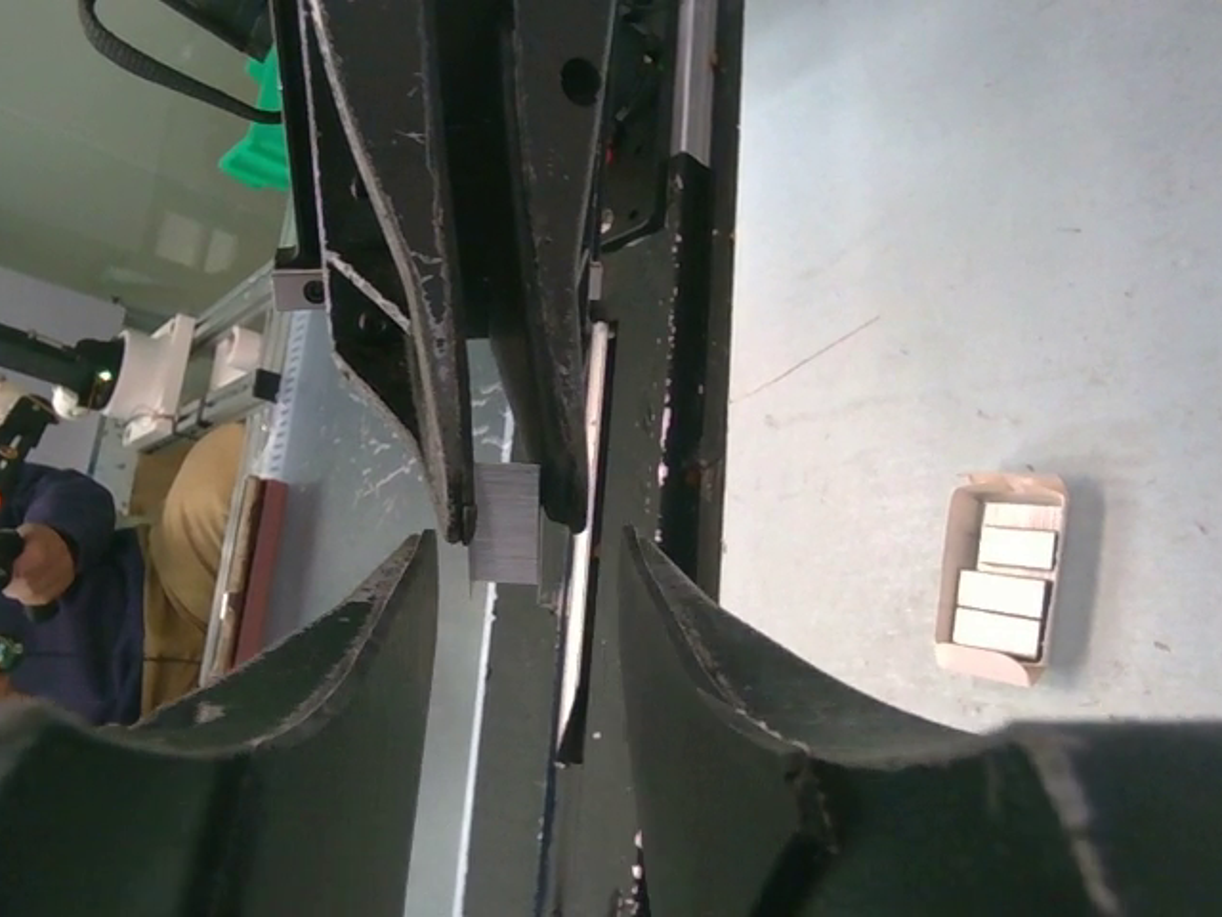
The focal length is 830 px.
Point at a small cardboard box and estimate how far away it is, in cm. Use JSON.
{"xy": [1037, 491], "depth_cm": 26.1}
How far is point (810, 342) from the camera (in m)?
0.353
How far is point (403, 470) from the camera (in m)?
0.585
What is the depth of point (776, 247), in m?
0.379
